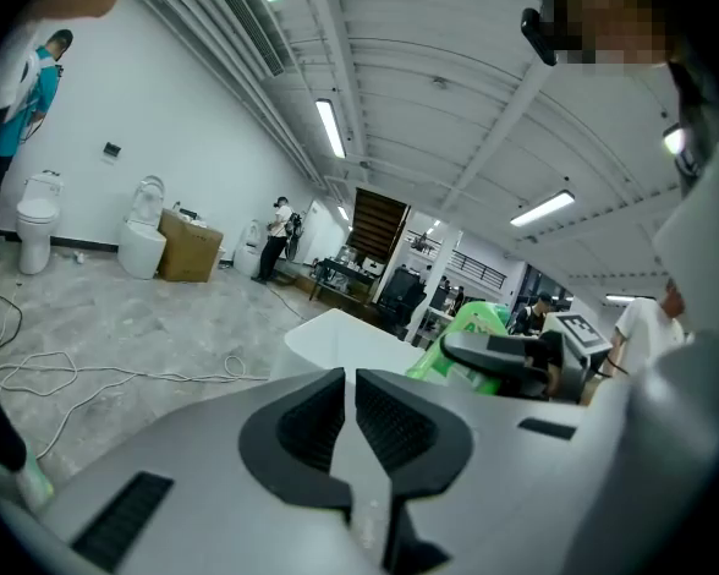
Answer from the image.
What's the z-distance of the spot at pixel (x=472, y=248) from the camera?
Options: 2.7 m | 3.9 m | 5.7 m
Answer: 5.7 m
What's the distance to the spot at pixel (x=374, y=113) from the camera position?
Options: 1.1 m | 1.9 m | 0.7 m | 0.4 m
Answer: 1.9 m
How much distance separates the camera from the spot at pixel (x=298, y=289)?
Options: 11.5 m | 5.7 m | 8.1 m | 4.0 m
Answer: 4.0 m
What distance is there between the spot at pixel (x=193, y=305) and the spot at pixel (x=495, y=164)?
Options: 2.8 m | 5.6 m | 7.9 m | 3.9 m
Answer: 3.9 m
For the spot at pixel (x=495, y=164) and the spot at pixel (x=193, y=305), which is farther from the camera?
Options: the spot at pixel (x=495, y=164) | the spot at pixel (x=193, y=305)
Answer: the spot at pixel (x=495, y=164)
